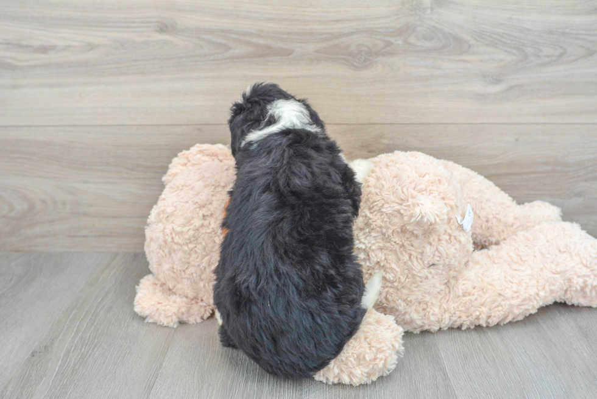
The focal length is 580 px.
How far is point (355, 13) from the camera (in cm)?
74.4
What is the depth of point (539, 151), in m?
0.802
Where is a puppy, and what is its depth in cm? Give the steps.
Location: (289, 239)
Edges: (277, 86), (296, 376)
Span in the image = √((296 - 277)² + (376 - 86)²) = 291 px
Real span ≈ 29.0 cm
Depth = focal length · real span / span in the image = 580 · 29.0 / 291 = 57.8 cm
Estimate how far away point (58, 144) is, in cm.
83.2
